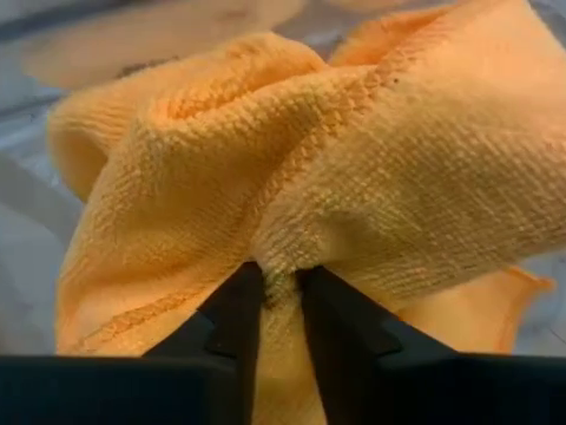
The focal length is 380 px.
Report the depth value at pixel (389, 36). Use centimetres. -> Roughly 10.1 cm.
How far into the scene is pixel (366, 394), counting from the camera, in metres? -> Pixel (366, 394) sits about 0.064 m away.
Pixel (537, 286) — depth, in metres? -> Roughly 0.166 m from the viewpoint.
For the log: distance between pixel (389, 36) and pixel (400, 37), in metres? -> It's about 0.003 m.
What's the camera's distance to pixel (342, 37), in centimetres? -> The camera is 12.8 cm from pixel (342, 37).
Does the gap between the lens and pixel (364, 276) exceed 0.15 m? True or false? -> False
